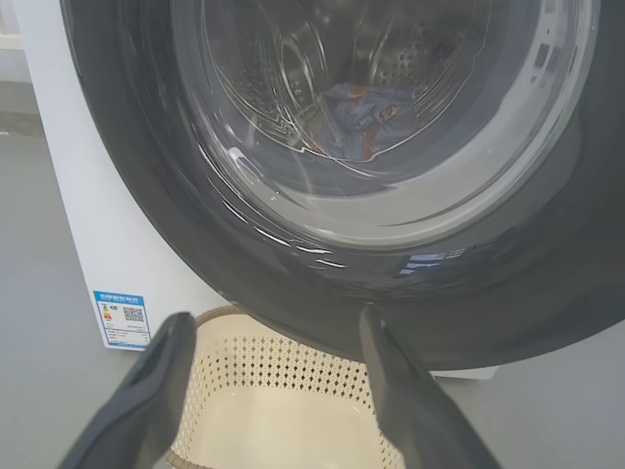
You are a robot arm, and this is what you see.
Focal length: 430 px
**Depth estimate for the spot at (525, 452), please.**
21.8 in

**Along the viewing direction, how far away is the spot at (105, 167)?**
16.6 in

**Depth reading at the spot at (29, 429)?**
19.4 in

